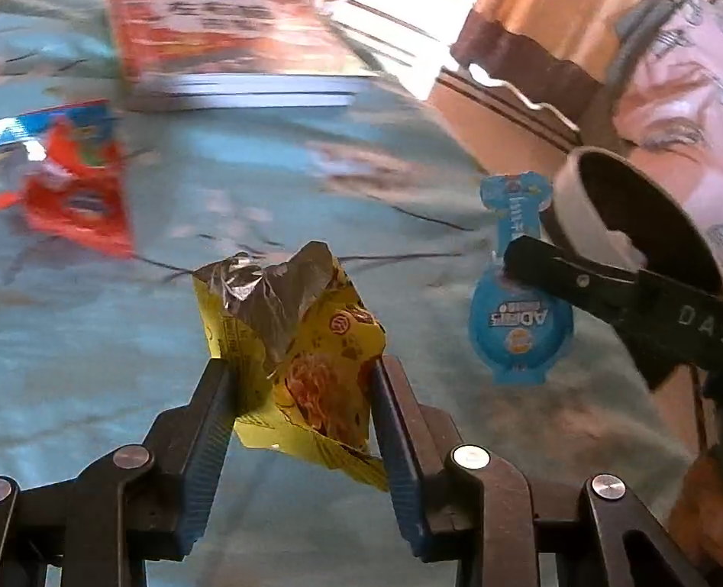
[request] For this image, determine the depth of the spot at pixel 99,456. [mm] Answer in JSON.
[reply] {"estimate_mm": 137}
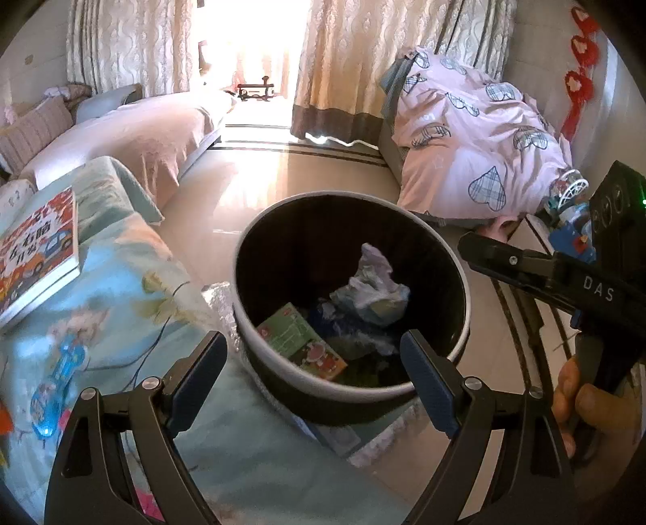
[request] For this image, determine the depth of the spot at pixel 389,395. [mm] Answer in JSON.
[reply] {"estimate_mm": 128}
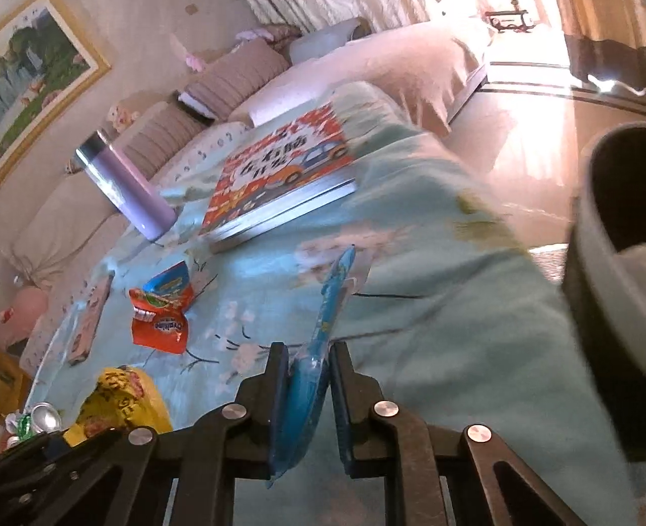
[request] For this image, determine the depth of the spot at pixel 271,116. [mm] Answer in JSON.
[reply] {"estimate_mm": 1358}
